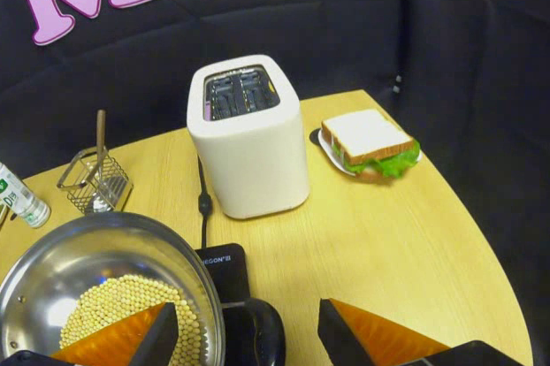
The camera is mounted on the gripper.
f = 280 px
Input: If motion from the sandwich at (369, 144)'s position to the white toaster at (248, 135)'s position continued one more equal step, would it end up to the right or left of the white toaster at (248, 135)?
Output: left
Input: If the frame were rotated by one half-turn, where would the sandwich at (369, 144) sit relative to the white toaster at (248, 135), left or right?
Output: left
